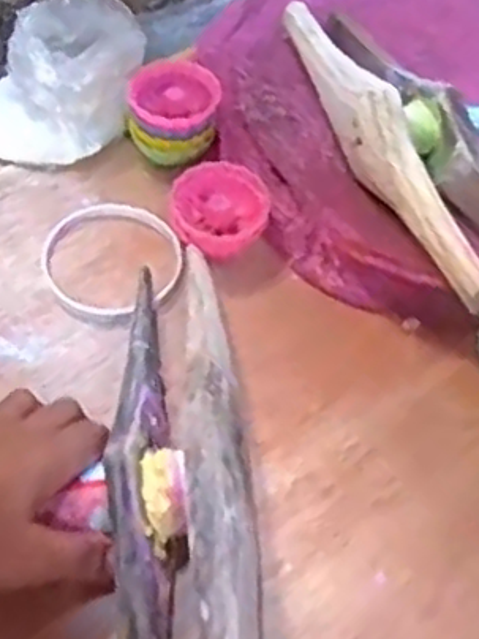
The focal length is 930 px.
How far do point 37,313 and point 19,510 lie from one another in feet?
0.560

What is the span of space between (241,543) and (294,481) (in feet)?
0.332

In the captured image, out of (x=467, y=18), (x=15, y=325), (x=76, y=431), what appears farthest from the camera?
(x=467, y=18)

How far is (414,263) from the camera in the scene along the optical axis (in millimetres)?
564

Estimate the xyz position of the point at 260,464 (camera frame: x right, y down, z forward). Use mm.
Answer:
(10, 76, 535)

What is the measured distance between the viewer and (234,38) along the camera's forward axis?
2.373 feet

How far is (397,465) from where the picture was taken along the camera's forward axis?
536 millimetres

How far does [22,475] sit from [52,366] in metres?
0.122

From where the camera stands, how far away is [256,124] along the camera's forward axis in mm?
673

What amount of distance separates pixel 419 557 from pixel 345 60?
0.309 meters

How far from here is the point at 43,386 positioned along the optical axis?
0.546 meters

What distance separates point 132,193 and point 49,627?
287mm

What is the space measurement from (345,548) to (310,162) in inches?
9.97

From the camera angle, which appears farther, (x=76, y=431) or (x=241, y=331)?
(x=241, y=331)

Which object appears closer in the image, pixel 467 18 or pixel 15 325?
pixel 15 325

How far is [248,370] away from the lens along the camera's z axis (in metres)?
0.562

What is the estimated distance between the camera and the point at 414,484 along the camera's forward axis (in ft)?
1.740

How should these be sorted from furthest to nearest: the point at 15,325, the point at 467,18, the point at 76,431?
1. the point at 467,18
2. the point at 15,325
3. the point at 76,431

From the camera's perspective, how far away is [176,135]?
618 millimetres

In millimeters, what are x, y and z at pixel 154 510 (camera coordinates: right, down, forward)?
(-41, 87, 458)

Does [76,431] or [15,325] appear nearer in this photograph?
[76,431]

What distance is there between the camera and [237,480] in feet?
1.507

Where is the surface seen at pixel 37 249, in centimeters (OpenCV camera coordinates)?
(-13.3, -4.6, 60.6)
